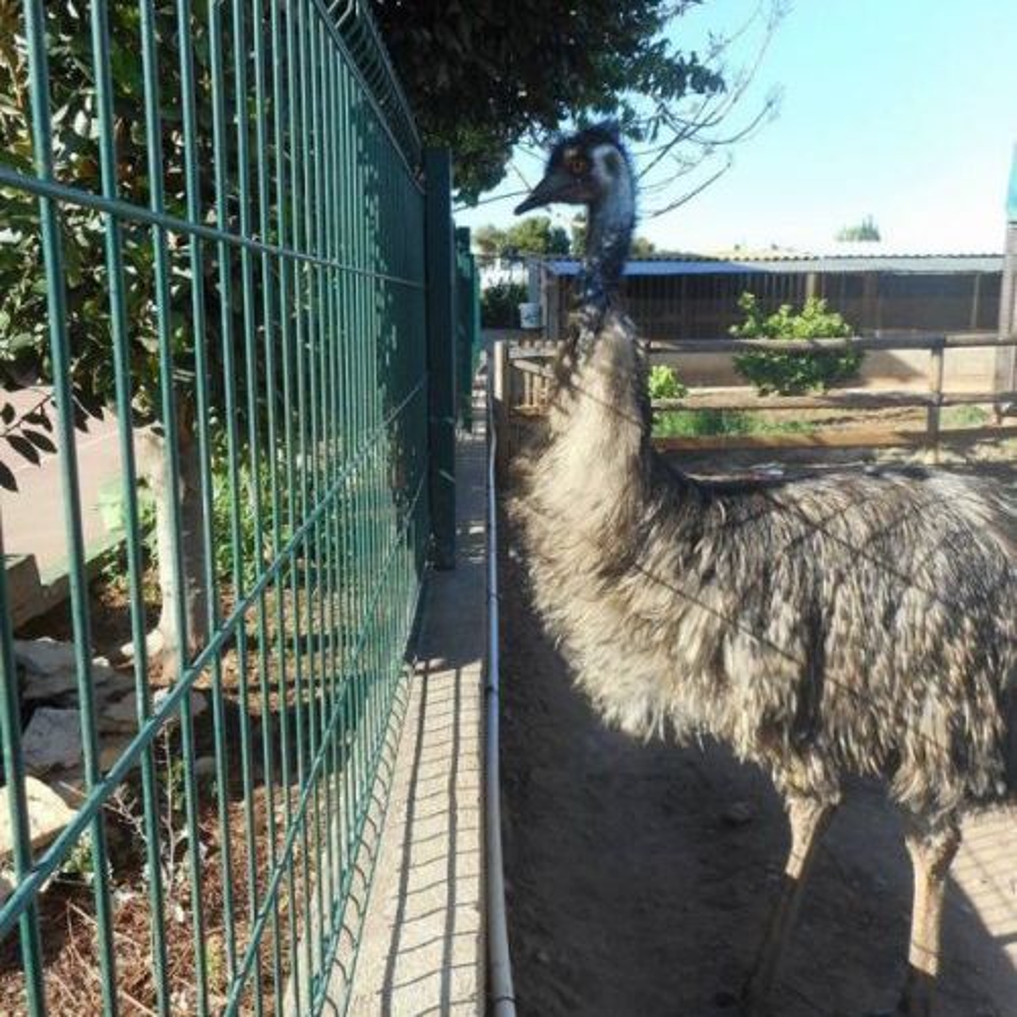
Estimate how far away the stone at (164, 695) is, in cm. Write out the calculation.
Endpoints: (152, 702), (207, 705)
True span: about 14.6 cm
Span in pixels = sqrt((207 - 152)^2 + (705 - 702)^2) = 55 px
Focal length: about 1180 px
Depth = focal length * true span / span in pixels = 1180 * 14.6 / 55 = 313.2 cm
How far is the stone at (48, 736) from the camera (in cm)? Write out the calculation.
Endpoints: (46, 706), (46, 773)
True span: about 15.3 cm
Span in pixels = 773 - 706 = 67 px
Depth = focal length * true span / span in pixels = 1180 * 15.3 / 67 = 269.5 cm
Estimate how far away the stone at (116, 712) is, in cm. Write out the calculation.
Endpoints: (127, 693), (127, 733)
True span: about 9.8 cm
Span in pixels = 733 - 693 = 40 px
Depth = focal length * true span / span in pixels = 1180 * 9.8 / 40 = 289.1 cm
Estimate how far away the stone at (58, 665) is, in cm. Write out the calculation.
Endpoints: (20, 691), (121, 677)
True span: about 25.4 cm
Span in pixels = sqrt((121 - 20)^2 + (691 - 677)^2) = 102 px
Depth = focal length * true span / span in pixels = 1180 * 25.4 / 102 = 293.8 cm
